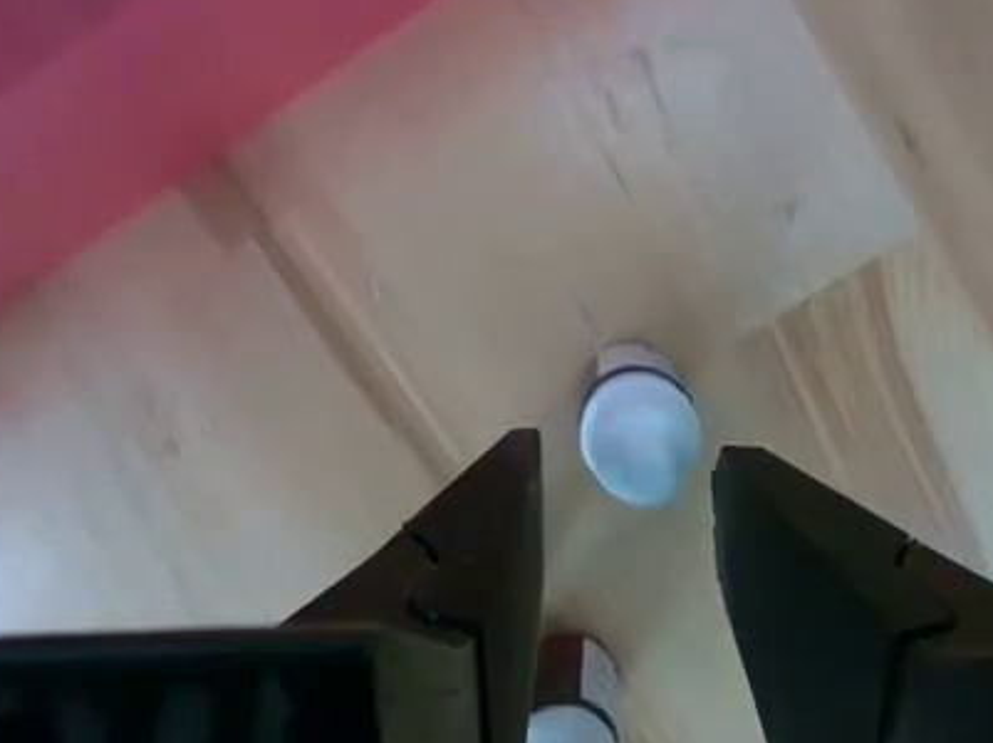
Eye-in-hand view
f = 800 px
the white cap at column 637, row 419 separation from fingertips ... 7mm
